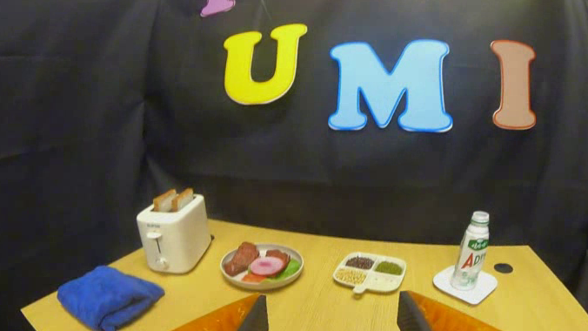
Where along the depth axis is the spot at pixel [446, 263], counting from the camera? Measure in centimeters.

I'd estimate 59.3 centimeters.

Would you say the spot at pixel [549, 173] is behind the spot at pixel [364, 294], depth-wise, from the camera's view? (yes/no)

Yes.

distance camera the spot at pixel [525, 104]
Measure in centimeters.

61.1 centimeters, roughly.

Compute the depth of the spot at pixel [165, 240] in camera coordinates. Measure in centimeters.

About 58.1 centimeters.

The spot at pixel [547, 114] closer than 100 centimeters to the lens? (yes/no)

Yes.

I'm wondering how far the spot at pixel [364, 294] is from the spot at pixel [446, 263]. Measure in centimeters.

Somewhere around 25.0 centimeters.

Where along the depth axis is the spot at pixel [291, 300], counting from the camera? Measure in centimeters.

51.3 centimeters, roughly.

